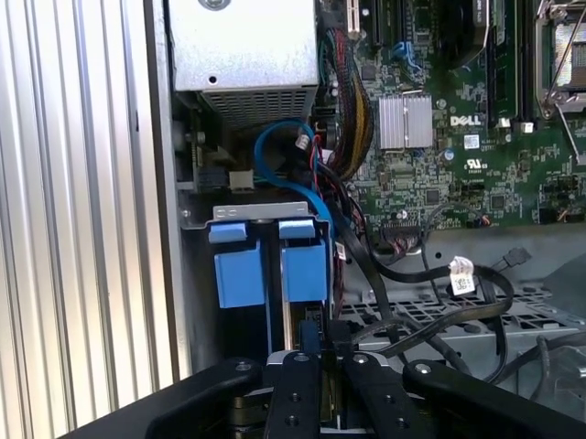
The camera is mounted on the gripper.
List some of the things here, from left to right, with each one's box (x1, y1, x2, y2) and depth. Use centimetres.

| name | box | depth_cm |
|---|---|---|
| corrugated metal panel | [0, 0, 172, 439] | 32.5 |
| silver heatsink | [169, 0, 319, 129] | 15.5 |
| black cable | [318, 162, 352, 218] | 22.6 |
| multicolored wire bundle | [323, 28, 374, 180] | 22.1 |
| black cable | [327, 202, 408, 364] | 20.7 |
| green motherboard | [349, 0, 586, 231] | 30.9 |
| silver heatsink | [378, 94, 433, 150] | 29.5 |
| black cable | [479, 278, 508, 383] | 23.7 |
| black cable | [494, 331, 586, 385] | 20.5 |
| black cable | [529, 336, 550, 402] | 19.5 |

